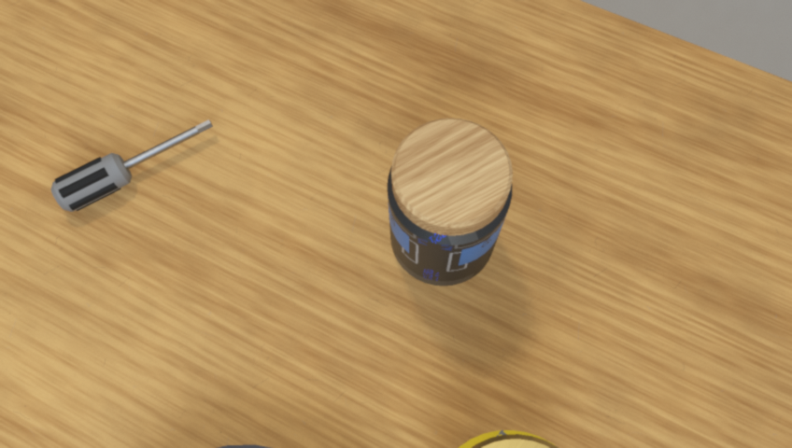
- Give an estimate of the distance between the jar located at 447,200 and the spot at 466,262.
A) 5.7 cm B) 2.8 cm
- A)
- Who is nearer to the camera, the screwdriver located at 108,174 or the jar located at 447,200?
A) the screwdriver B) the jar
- B)
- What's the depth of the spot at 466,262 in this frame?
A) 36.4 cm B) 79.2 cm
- A)
